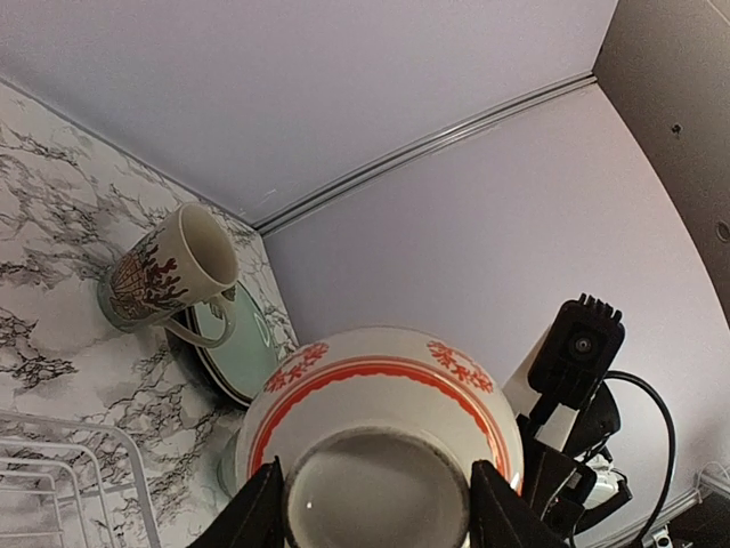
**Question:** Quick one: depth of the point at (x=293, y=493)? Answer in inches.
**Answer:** 3.4 in

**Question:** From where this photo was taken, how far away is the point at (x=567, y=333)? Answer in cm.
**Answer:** 17.1 cm

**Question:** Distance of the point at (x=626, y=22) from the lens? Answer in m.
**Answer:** 1.479 m

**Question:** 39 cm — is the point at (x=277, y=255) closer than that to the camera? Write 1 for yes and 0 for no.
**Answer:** 0

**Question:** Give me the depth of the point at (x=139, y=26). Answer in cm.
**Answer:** 32.3 cm

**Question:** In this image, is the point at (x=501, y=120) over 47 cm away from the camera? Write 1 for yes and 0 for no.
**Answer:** 1

